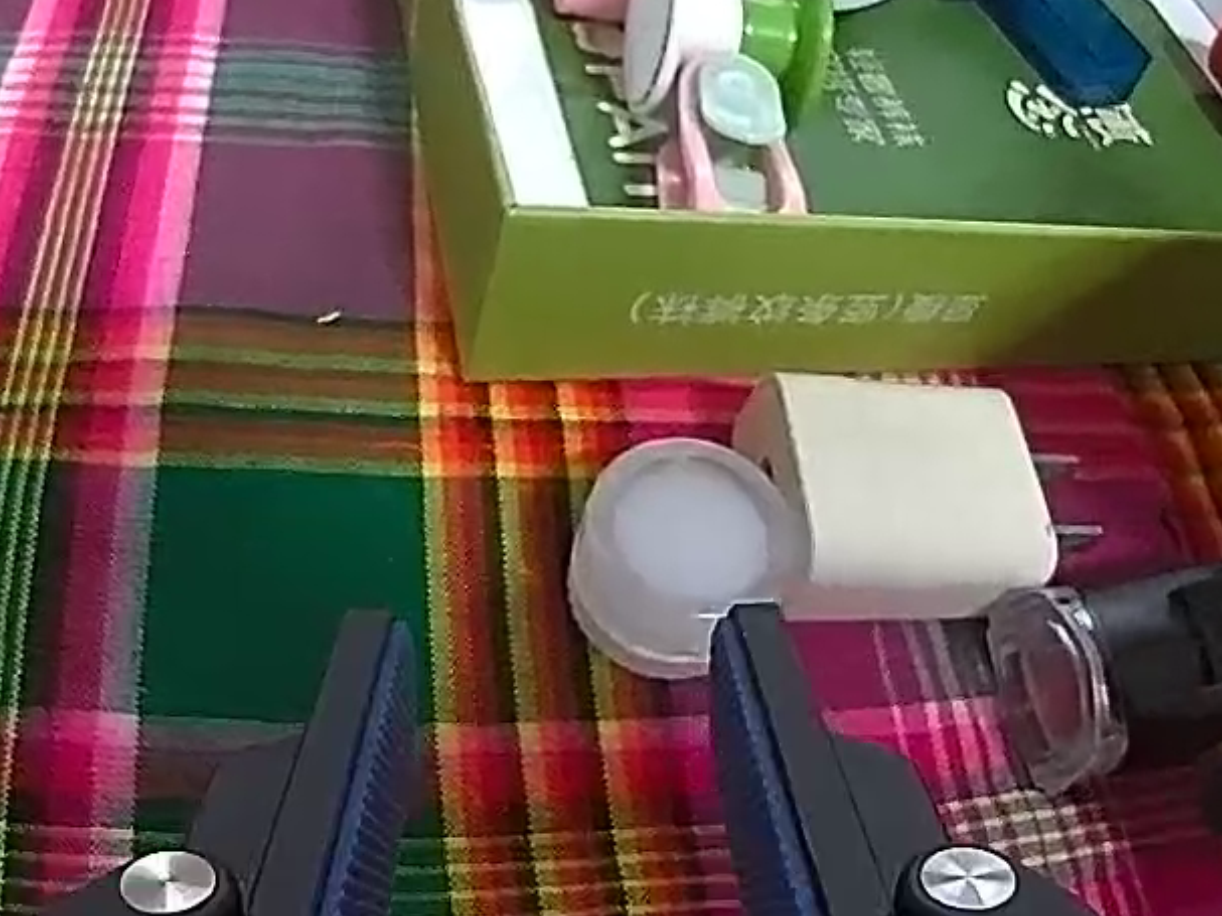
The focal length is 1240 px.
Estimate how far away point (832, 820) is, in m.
0.085
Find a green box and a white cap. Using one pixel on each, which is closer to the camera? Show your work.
Green box: at (959, 311), depth: about 18.8 cm
White cap: at (681, 548), depth: about 15.0 cm
Compare the depths: 15.0 < 18.8
Closer to the camera: white cap
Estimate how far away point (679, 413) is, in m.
0.185
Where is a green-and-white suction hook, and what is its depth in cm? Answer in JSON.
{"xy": [737, 15], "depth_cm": 21.2}
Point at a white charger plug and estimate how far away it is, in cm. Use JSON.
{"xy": [908, 498], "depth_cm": 15.9}
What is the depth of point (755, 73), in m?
0.205
